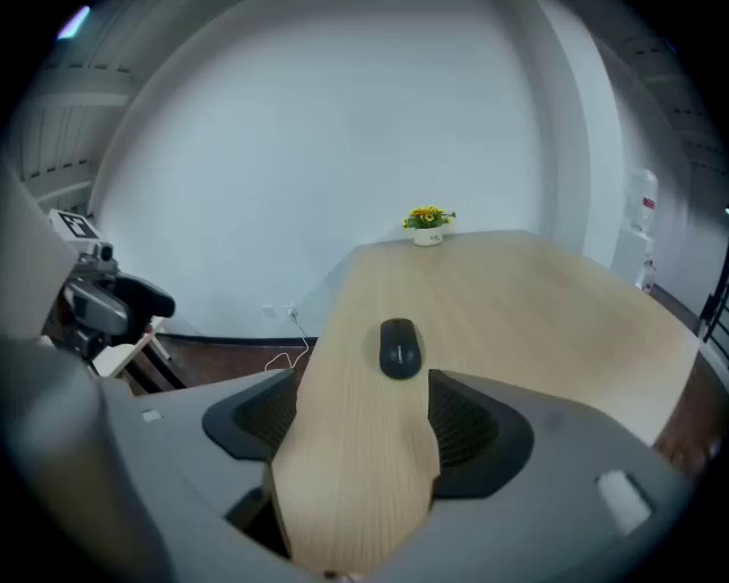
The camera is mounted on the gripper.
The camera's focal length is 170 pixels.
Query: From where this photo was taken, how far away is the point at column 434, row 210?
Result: About 66 cm from the camera.
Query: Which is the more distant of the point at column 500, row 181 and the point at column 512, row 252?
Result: The point at column 500, row 181 is further.
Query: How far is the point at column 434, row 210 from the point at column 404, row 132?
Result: I get 43 cm.
